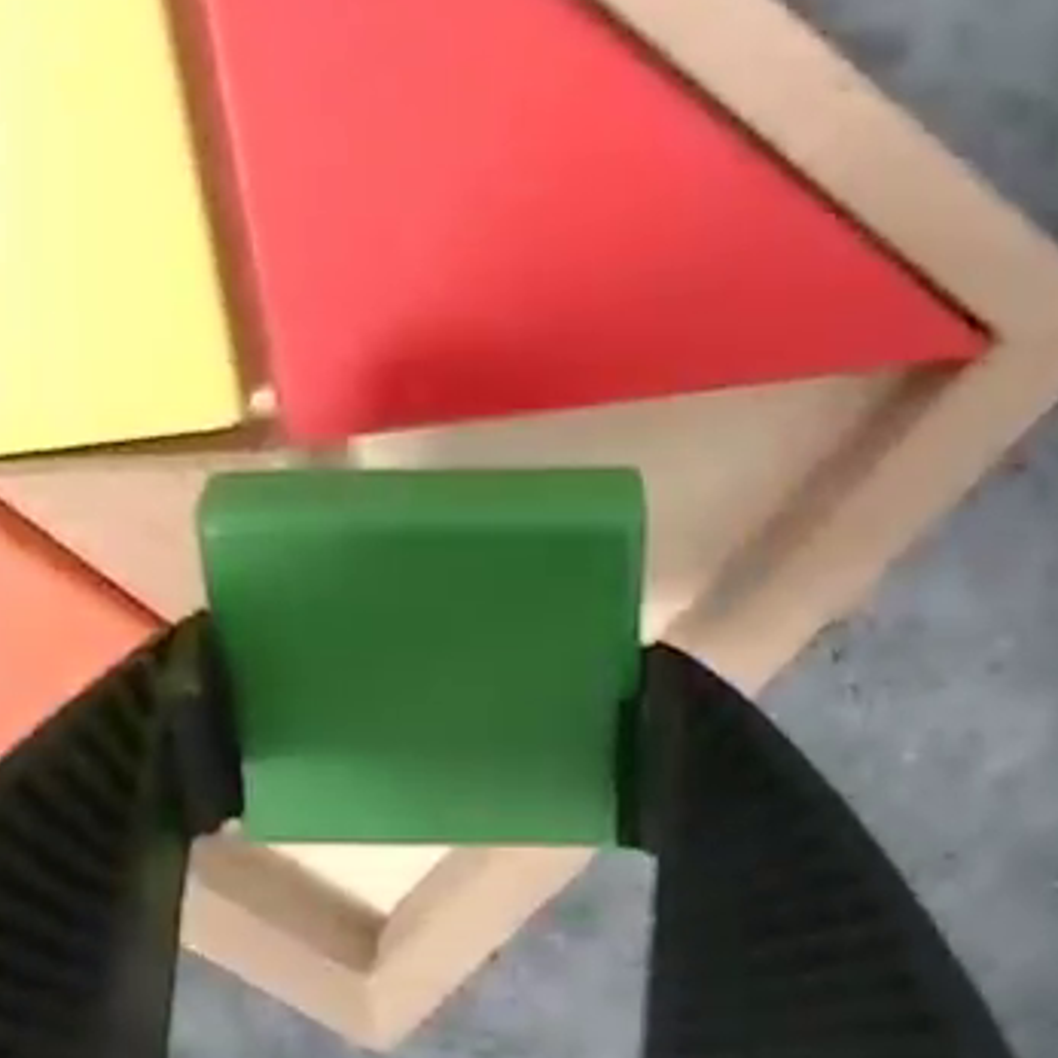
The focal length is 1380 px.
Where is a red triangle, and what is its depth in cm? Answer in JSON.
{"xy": [489, 126], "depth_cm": 12.9}
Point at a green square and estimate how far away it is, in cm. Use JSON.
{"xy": [425, 644], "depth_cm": 12.1}
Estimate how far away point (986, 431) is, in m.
0.142
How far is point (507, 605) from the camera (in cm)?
11.9
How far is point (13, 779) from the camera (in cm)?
10.4
